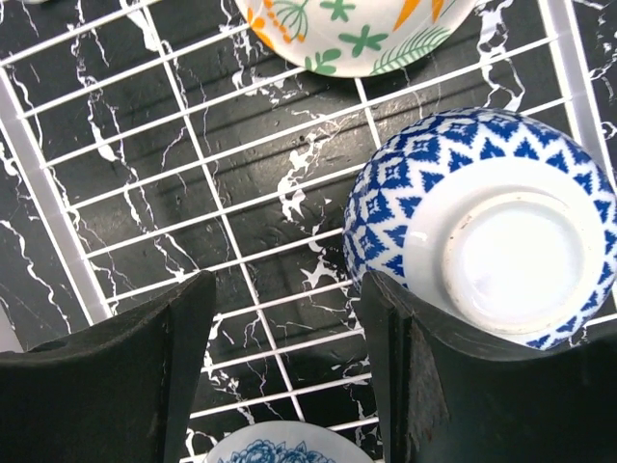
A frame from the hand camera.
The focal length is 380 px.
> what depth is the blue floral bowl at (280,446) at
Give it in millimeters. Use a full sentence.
The blue floral bowl at (280,446) appears at a camera distance of 194 mm.
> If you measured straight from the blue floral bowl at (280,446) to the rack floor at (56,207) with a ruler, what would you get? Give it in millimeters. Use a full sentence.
As the crow flies, the blue floral bowl at (280,446) to the rack floor at (56,207) is 171 mm.
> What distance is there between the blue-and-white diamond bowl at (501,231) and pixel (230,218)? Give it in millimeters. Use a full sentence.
A string stretched from the blue-and-white diamond bowl at (501,231) to pixel (230,218) would measure 160 mm.
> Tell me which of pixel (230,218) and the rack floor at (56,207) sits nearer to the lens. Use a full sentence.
In the depth comparison of pixel (230,218) and the rack floor at (56,207), the closer one is the rack floor at (56,207).
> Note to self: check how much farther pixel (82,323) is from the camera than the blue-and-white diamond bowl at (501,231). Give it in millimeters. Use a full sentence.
Depth-wise, pixel (82,323) exceeds the blue-and-white diamond bowl at (501,231) by 139 mm.
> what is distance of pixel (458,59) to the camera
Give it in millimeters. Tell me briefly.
The camera is separated from pixel (458,59) by 208 mm.
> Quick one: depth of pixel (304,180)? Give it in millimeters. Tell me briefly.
Pixel (304,180) sits 229 mm from the camera.
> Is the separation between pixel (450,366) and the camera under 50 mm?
No.
